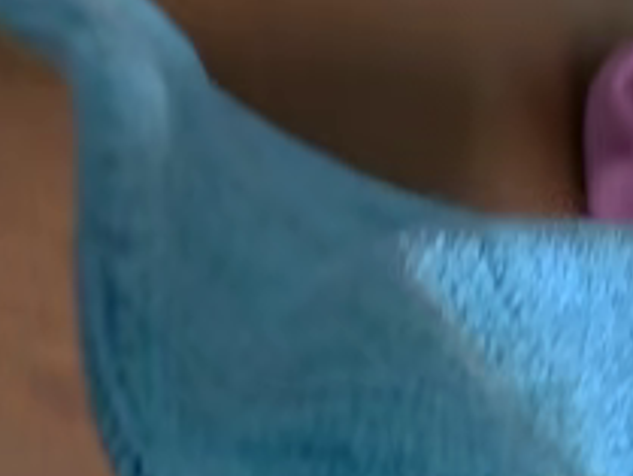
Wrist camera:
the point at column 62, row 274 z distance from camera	28.7 centimeters
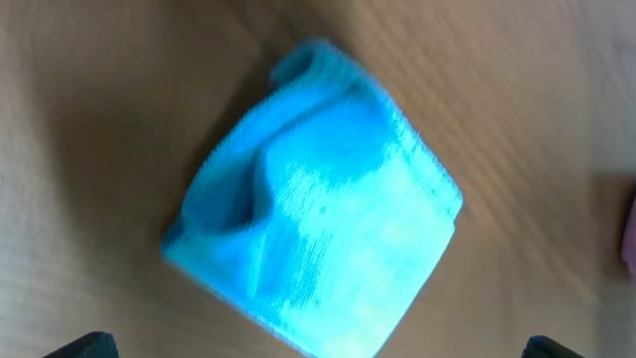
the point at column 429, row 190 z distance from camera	25.5 centimeters
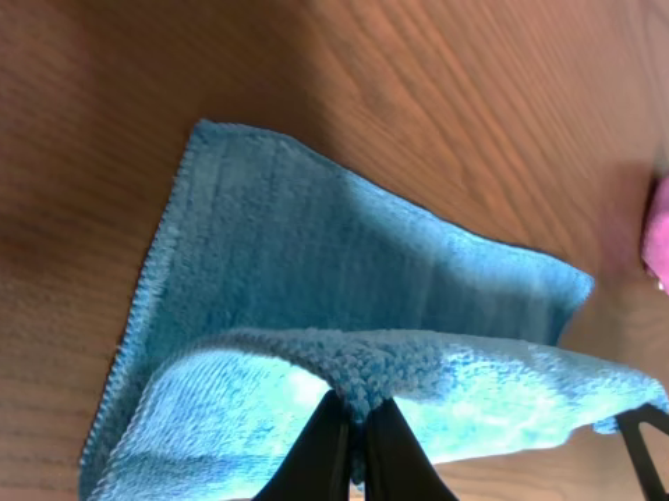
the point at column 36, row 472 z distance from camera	13.4 centimeters
